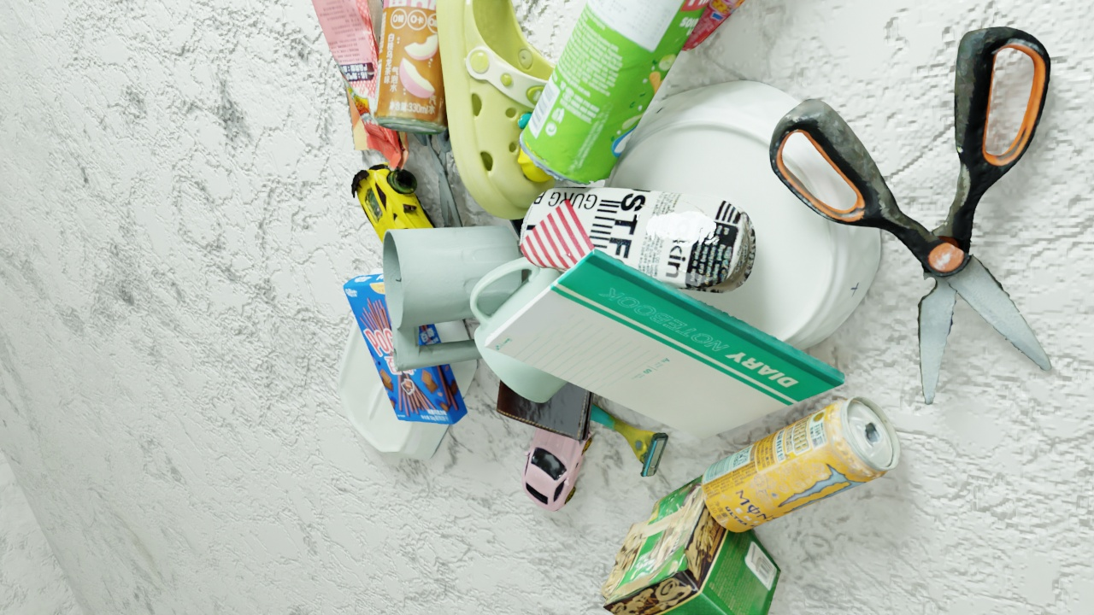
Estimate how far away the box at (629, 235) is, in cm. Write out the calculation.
Endpoints: (522, 220), (755, 253)
Real size ~ 16.3 cm
Apparent size = sqrt((755 - 522)**2 + (253 - 220)**2) = 235 px
Focal length ~ 780 px
Depth = focal length * real size / apparent size = 780 * 16.3 / 235 = 54.1 cm
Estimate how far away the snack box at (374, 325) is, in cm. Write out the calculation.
Endpoints: (374, 274), (438, 424)
Real size ~ 16.1 cm
Apparent size = sqrt((438 - 374)**2 + (424 - 274)**2) = 163 px
Depth = focal length * real size / apparent size = 780 * 16.1 / 163 = 77.0 cm
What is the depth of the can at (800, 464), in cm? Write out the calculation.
Endpoints: (705, 504), (891, 425)
Real size ~ 15.0 cm
Apparent size = sqrt((891 - 705)**2 + (504 - 425)**2) = 202 px
Depth = focal length * real size / apparent size = 780 * 15.0 / 202 = 57.9 cm
